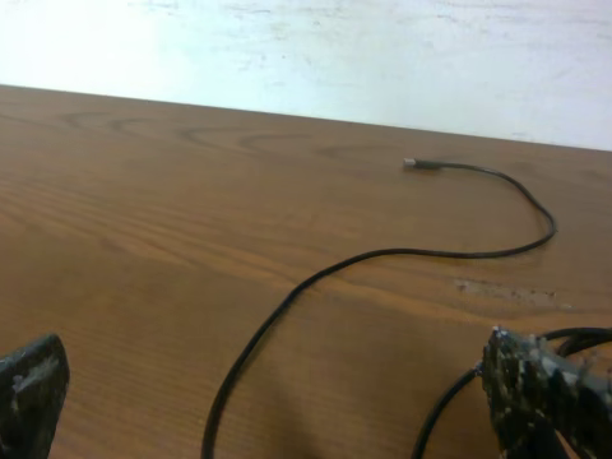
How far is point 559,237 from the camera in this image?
1.292ft

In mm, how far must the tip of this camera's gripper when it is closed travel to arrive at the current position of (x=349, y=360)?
191

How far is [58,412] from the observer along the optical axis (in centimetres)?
8.6

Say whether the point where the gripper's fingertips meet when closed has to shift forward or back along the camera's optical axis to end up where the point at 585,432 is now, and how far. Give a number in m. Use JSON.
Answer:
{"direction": "back", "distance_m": 0.025}

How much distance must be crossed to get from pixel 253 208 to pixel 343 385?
0.673ft

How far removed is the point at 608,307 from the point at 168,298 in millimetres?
328

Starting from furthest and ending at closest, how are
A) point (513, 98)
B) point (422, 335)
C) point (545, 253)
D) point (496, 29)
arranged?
point (513, 98)
point (496, 29)
point (545, 253)
point (422, 335)

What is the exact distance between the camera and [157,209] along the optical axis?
1.320 ft

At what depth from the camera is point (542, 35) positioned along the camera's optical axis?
0.494 meters

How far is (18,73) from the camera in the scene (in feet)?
2.216

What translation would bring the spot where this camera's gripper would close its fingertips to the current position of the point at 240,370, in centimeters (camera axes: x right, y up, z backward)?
(-3.3, -5.6, -16.9)

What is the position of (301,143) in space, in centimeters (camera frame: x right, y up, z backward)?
(-0.7, 11.0, -53.0)

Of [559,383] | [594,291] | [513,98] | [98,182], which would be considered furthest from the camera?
[513,98]

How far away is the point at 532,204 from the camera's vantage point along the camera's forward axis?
1.430 feet

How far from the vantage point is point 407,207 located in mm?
423

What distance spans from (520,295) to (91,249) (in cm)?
35.6

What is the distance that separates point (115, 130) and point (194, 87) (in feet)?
0.462

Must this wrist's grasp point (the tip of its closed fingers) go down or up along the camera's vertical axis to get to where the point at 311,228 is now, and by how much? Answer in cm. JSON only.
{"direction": "up", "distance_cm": 3.5}

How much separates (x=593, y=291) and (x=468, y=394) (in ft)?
0.508

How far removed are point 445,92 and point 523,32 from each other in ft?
0.331

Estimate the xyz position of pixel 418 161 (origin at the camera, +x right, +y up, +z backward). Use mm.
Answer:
(130, 79, -495)

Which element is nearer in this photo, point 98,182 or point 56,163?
point 98,182

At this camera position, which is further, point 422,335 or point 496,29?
point 496,29

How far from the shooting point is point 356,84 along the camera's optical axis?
22.25 inches

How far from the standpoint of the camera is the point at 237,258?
350 mm

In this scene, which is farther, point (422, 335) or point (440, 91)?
point (440, 91)

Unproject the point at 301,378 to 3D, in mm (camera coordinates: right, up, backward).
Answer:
(-3, -94, -262)
